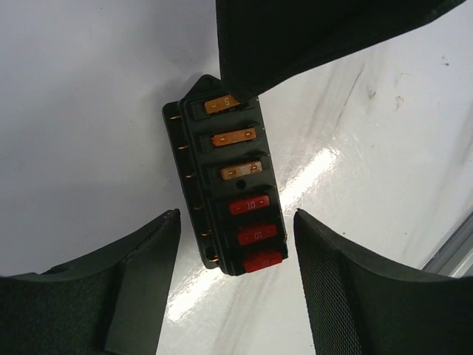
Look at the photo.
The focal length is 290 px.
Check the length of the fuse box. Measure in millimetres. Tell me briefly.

Physically, the fuse box is about 105 millimeters in length.

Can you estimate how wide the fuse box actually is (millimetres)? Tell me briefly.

To grasp the fuse box, the gripper must open about 48 millimeters.

